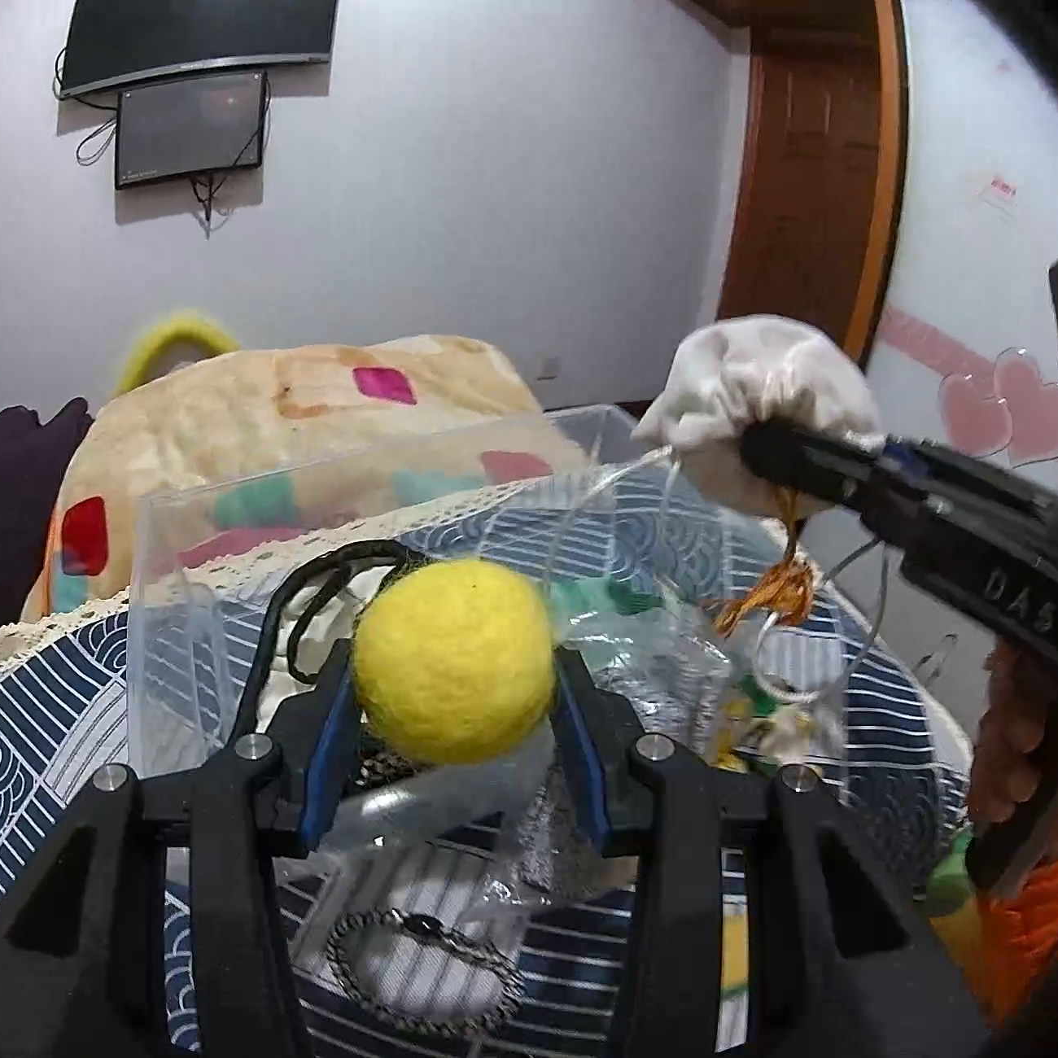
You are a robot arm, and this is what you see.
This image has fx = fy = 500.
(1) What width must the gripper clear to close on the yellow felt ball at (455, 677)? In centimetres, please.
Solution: Around 4.2 centimetres, I'd say.
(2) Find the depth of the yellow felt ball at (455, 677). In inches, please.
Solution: Looks like 3.5 inches.
